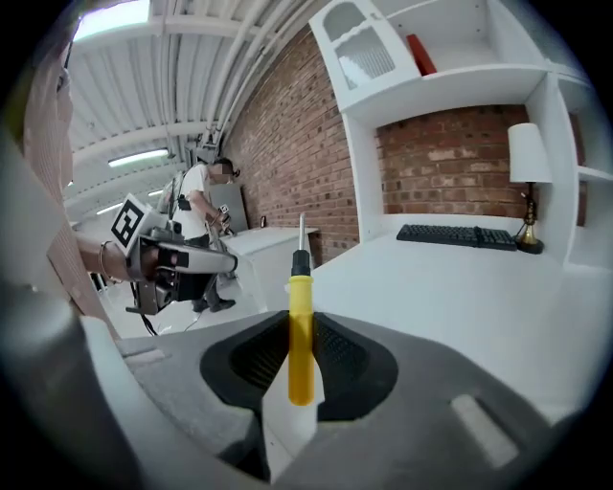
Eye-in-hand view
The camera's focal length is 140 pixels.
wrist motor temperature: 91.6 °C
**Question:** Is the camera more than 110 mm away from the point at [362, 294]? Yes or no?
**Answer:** Yes.

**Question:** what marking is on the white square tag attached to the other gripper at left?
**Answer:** black and white fiducial-style marker

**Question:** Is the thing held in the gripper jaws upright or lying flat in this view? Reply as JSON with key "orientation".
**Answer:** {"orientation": "upright"}

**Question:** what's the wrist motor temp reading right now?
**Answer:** The wrist motor temperature reads 91.6 °C.

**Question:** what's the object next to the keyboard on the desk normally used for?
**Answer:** lighting up the desk

